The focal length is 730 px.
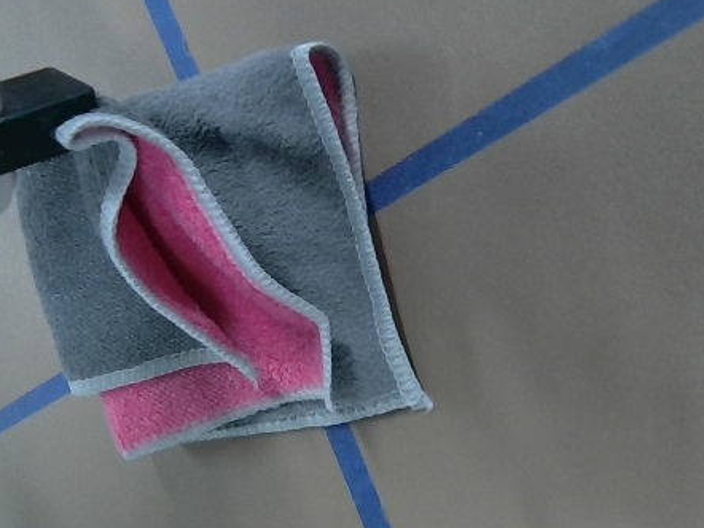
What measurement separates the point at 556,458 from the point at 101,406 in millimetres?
189

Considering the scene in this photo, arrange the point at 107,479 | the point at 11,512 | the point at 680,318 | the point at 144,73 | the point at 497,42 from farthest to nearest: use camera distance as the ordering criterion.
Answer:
the point at 11,512 → the point at 107,479 → the point at 144,73 → the point at 497,42 → the point at 680,318

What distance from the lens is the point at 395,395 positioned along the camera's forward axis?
0.231m

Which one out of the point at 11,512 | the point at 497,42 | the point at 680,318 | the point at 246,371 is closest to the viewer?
the point at 680,318

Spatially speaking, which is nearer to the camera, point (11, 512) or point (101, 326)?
point (101, 326)

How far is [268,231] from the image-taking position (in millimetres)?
237

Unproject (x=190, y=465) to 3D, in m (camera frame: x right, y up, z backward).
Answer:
(-0.062, -0.077, -0.277)

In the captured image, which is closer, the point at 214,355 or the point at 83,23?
the point at 214,355

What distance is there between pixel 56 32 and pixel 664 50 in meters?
0.237

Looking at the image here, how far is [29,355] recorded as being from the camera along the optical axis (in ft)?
1.072

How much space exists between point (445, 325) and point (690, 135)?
3.27 inches

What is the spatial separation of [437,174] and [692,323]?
81 millimetres

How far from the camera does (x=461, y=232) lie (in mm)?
221

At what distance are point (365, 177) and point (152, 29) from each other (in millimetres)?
110

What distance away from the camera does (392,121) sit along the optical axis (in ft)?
0.757

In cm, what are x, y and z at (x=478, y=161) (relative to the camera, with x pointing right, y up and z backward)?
(3.7, 3.0, -21.7)

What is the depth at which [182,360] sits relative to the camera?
0.805ft

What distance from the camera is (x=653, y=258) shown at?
19.6cm

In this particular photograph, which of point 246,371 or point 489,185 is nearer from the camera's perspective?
point 489,185

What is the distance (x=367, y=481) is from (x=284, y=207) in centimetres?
9.3

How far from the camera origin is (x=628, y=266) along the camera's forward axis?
0.199m

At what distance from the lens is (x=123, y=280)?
0.241m

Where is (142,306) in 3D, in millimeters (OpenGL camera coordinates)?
(-71, -14, -243)
